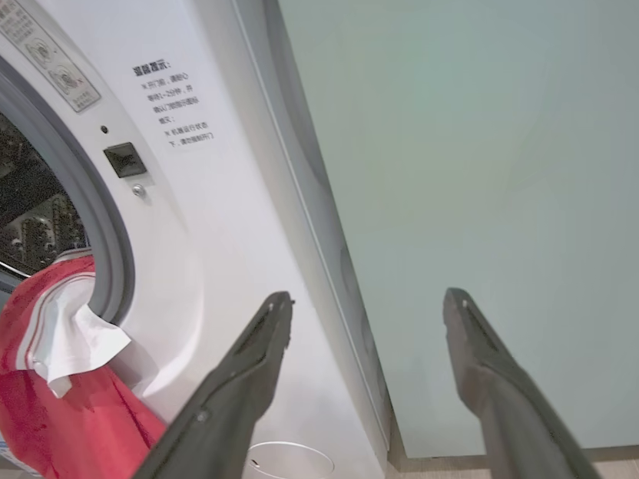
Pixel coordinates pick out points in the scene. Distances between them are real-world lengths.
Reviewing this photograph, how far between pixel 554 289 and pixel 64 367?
426mm

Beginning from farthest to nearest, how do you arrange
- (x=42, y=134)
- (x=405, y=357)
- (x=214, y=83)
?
1. (x=405, y=357)
2. (x=42, y=134)
3. (x=214, y=83)

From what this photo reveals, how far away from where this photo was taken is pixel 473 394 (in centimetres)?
8.1

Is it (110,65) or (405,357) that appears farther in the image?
(405,357)

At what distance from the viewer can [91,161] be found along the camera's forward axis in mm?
287

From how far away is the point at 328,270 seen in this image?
0.311 meters

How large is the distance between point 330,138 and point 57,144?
19.3 centimetres

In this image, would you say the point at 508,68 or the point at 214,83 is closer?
the point at 508,68

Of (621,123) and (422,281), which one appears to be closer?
(621,123)

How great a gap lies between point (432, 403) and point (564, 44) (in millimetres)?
330

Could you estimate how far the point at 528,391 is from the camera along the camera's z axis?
71 mm

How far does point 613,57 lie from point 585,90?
2.0 cm

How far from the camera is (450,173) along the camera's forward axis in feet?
0.753

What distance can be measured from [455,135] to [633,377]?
0.980 feet

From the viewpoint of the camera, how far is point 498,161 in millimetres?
220

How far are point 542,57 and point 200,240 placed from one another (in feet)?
0.805

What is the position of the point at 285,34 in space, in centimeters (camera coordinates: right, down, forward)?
(-1.8, -11.1, 20.6)

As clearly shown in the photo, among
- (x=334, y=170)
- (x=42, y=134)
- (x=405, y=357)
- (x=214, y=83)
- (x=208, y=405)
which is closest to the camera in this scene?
(x=208, y=405)

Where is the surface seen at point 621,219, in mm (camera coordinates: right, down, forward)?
(202, -13, 228)

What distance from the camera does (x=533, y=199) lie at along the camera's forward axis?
0.230 m

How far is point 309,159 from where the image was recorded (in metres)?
0.266

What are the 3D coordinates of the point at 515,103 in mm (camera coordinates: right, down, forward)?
(110, -77, 200)

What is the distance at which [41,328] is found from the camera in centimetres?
39.0
